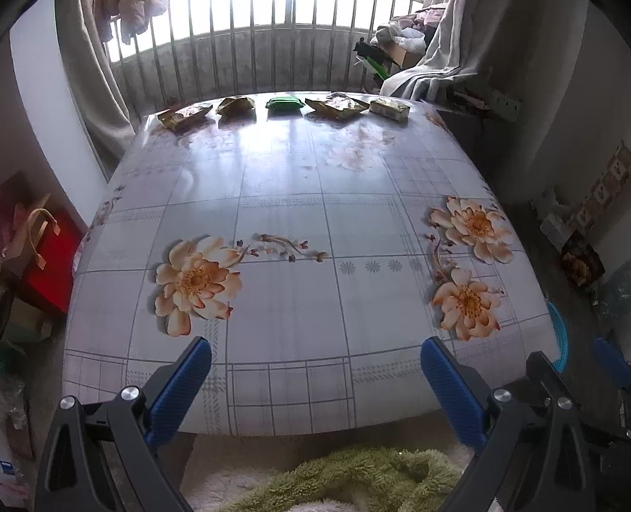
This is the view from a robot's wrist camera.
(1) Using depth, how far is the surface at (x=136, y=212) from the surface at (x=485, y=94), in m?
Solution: roughly 1.320 m
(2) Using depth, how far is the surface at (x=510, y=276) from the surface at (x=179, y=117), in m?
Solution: roughly 0.610 m
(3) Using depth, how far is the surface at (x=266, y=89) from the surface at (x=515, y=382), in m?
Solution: roughly 2.182 m
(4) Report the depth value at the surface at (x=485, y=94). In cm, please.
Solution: roughly 80.6 cm
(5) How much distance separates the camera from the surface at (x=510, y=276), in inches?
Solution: roughly 9.8 in
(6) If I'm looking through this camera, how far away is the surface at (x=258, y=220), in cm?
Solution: roughly 27.4 cm
